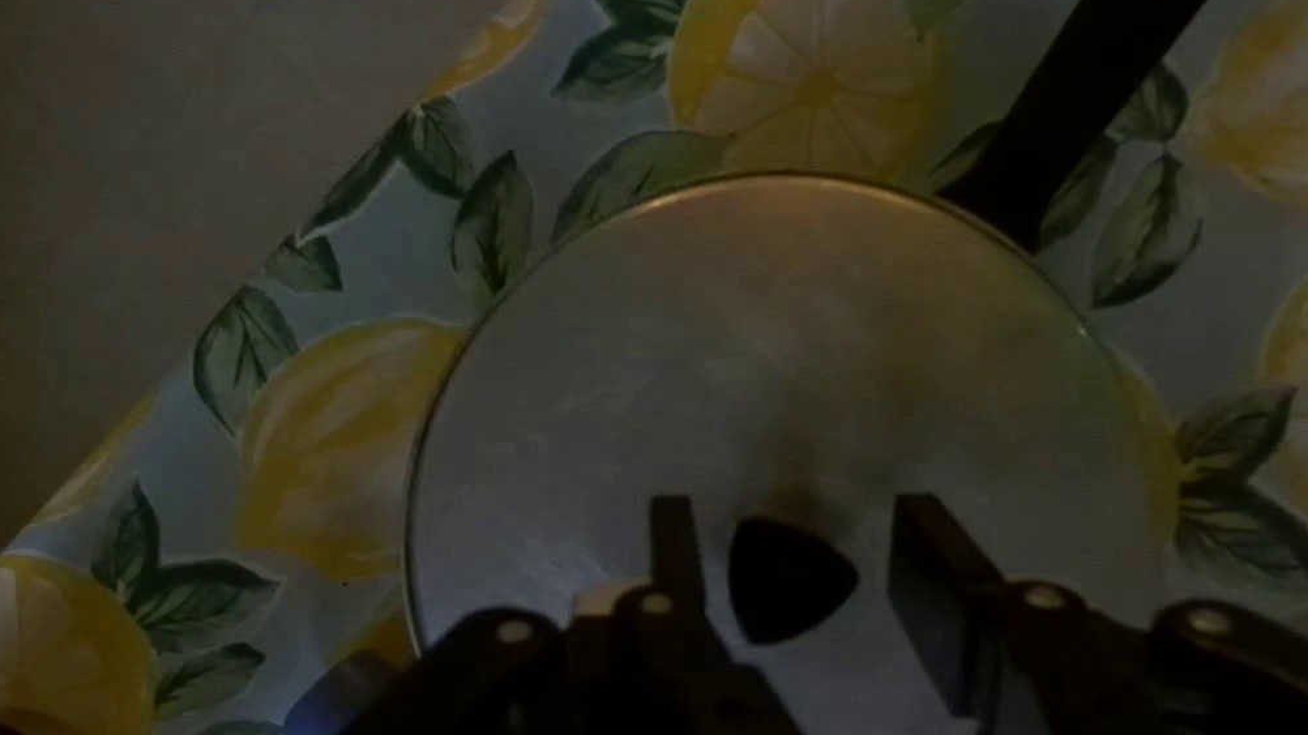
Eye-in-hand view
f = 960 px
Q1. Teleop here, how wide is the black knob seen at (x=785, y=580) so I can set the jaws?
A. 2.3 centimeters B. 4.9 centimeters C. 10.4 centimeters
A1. A. 2.3 centimeters

